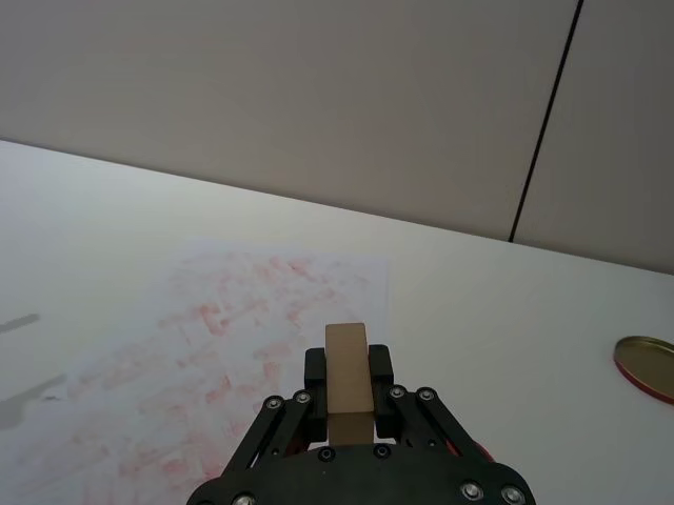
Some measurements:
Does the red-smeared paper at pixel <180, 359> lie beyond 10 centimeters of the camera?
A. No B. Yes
B
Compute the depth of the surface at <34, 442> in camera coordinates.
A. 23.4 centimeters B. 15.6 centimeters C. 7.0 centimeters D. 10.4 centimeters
A
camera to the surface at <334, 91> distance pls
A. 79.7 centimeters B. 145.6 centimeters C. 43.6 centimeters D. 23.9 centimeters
C
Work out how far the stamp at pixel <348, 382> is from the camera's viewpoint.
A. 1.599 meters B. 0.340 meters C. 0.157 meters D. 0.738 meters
C
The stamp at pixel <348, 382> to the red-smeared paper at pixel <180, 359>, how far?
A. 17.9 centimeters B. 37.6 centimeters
A
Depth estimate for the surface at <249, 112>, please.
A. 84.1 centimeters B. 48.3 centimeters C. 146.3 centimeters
B
